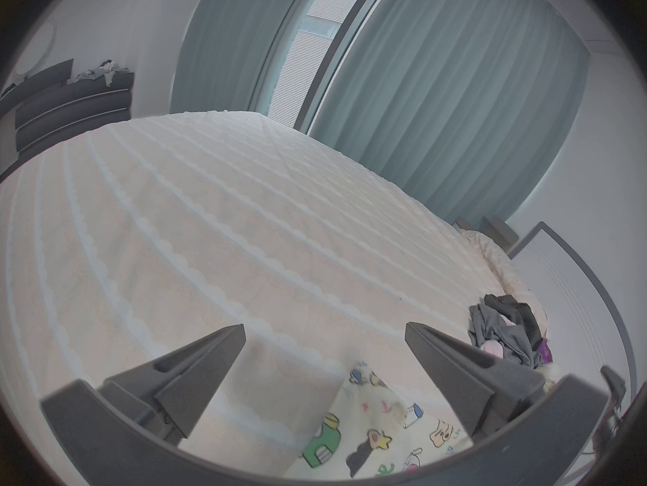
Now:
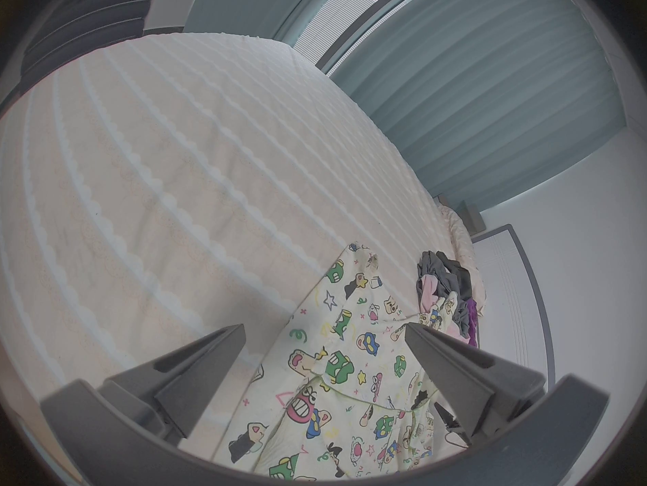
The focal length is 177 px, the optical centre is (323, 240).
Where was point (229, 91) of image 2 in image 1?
[166, 168]
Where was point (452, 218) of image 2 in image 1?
[482, 241]
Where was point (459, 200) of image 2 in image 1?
[480, 218]
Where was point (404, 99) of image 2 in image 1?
[388, 133]
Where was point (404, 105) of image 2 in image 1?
[390, 140]
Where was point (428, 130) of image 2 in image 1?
[423, 156]
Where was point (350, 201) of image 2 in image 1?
[345, 282]
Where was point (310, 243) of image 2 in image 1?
[264, 395]
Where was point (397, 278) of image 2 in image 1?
hidden
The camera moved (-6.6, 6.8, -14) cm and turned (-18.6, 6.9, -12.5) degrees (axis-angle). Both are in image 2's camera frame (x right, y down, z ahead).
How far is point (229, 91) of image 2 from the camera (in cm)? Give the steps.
Same point in image 1: (166, 168)
Lens distortion: too large to triangulate
Depth ≈ 28.7 cm
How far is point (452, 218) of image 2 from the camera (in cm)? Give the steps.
Same point in image 1: (482, 241)
Lens distortion: too large to triangulate
Depth ≈ 104.4 cm
